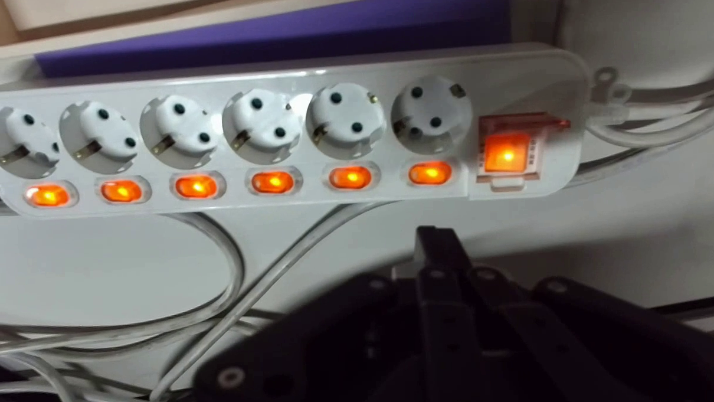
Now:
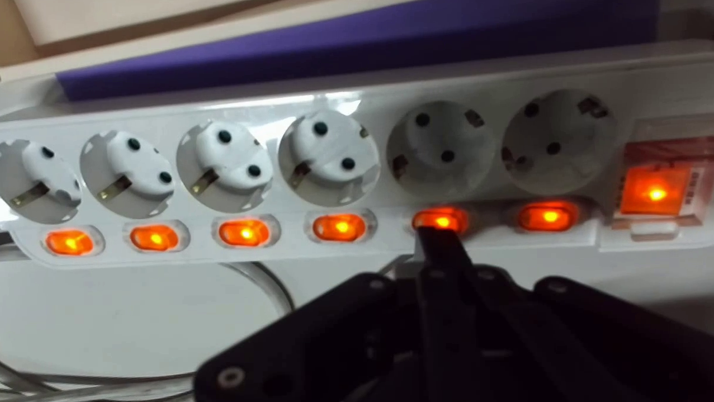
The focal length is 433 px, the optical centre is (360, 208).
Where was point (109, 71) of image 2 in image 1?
[81, 54]
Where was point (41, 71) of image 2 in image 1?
[23, 52]
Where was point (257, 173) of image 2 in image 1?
[207, 139]
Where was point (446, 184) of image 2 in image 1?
[355, 148]
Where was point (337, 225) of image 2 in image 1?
[271, 180]
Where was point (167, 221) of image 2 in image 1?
[132, 177]
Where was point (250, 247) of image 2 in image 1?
[201, 198]
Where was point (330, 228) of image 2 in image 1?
[266, 182]
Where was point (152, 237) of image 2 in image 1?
[119, 190]
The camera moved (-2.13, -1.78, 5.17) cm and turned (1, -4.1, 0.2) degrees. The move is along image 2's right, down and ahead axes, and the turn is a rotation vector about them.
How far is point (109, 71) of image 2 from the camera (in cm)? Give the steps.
Same point in image 1: (81, 54)
Lens distortion: small
Corrected for the turn = (81, 54) rotated by (-1, 4.1, -0.2) degrees = (124, 70)
Parallax in x = 124 - 109 = 15 px
Pixels from centre = 124 - 360 = -236 px
Depth = (focal length * move right - pixels from centre * move ahead) / parallax = (433 * (-2.13) - (-236) * 5.17) / 15 = (-922.29 - (-1220.12)) / 15 = 297.83 / 15 = 19.9 cm
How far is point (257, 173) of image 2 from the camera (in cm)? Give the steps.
Same point in image 1: (207, 139)
Lens distortion: small
Corrected for the turn = (207, 139) rotated by (-1, 4.1, -0.2) degrees = (241, 149)
Parallax in y = 149 - 173 = -24 px
Pixels from centre = 149 - 208 = -59 px
Depth = (focal length * move down - pixels from centre * move ahead) / parallax = (433 * (-1.78) - (-59) * 5.17) / (-24) = (-770.74 - (-305.03)) / (-24) = -465.71 / (-24) = 19.4 cm
